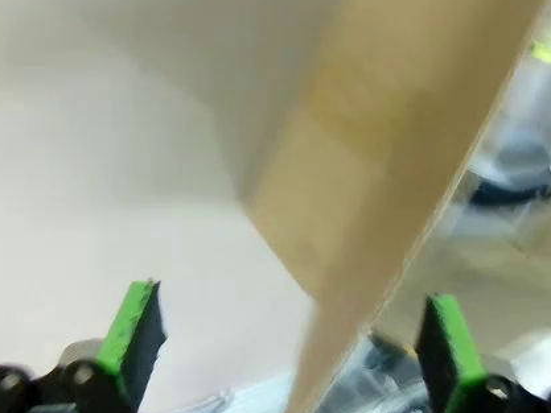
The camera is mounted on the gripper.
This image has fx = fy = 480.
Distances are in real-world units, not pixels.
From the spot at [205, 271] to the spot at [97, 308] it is 0.09 metres.
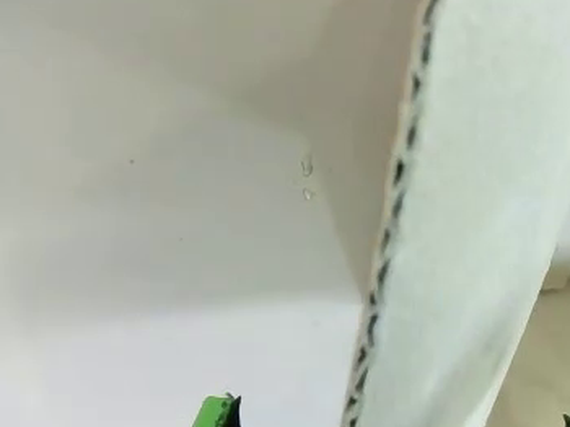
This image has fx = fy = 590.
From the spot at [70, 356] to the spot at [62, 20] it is 0.15 metres.
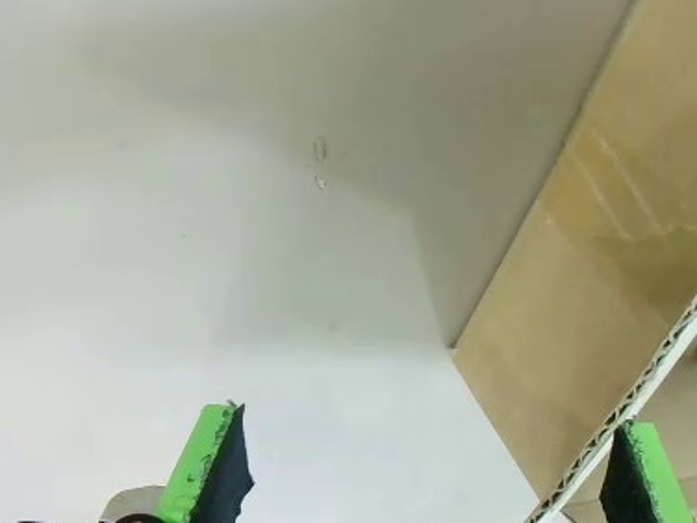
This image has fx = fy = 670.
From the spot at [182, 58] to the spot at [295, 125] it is 0.05 metres.
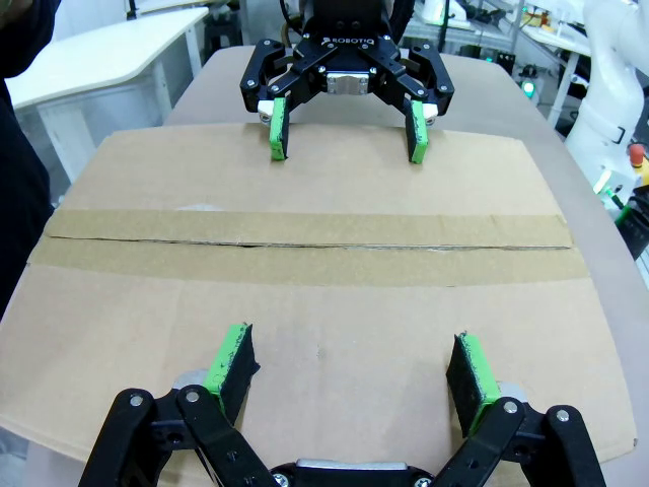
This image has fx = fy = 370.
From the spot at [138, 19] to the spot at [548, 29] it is 1.74 metres.
